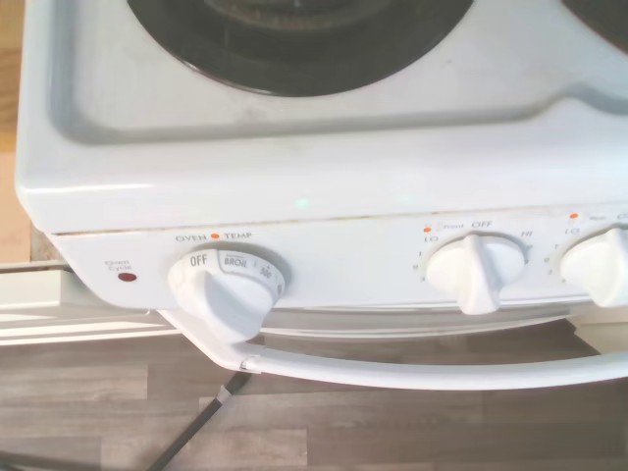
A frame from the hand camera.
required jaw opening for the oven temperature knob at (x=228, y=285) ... 5.4 centimeters
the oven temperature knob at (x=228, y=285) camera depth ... 29.1 centimeters
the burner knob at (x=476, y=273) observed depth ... 29.0 centimeters
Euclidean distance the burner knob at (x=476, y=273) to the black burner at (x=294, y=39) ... 14.1 centimeters
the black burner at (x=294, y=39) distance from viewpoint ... 27.3 centimeters
